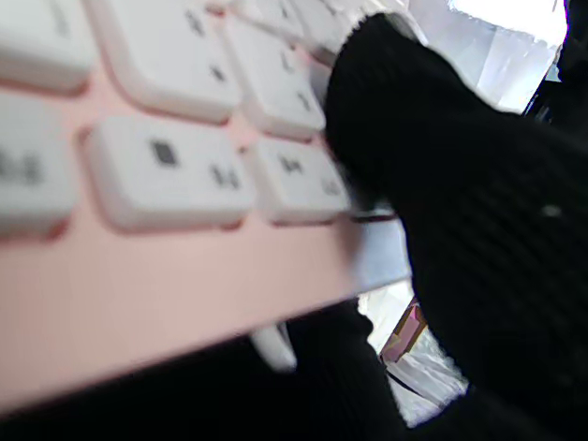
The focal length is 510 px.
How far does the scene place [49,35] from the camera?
0.199 ft

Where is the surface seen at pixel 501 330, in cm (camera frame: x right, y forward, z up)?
(2.6, 6.7, -1.4)

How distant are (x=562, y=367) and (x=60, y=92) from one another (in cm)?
6.9

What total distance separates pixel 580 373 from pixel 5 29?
77 mm

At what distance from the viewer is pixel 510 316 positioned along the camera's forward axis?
0.217 feet

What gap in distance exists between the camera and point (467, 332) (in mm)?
71

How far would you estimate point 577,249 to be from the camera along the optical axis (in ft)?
0.213

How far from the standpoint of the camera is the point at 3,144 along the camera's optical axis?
54mm

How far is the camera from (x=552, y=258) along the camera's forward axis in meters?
0.065

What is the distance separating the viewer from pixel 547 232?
6.7 centimetres

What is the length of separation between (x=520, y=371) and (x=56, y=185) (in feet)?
0.195

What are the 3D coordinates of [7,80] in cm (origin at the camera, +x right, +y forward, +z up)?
(-3.4, 5.8, 1.7)

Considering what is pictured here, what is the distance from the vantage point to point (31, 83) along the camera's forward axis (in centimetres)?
6.0

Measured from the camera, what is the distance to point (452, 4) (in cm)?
28.9

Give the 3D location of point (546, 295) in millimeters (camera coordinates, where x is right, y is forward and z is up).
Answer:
(30, 64, -9)
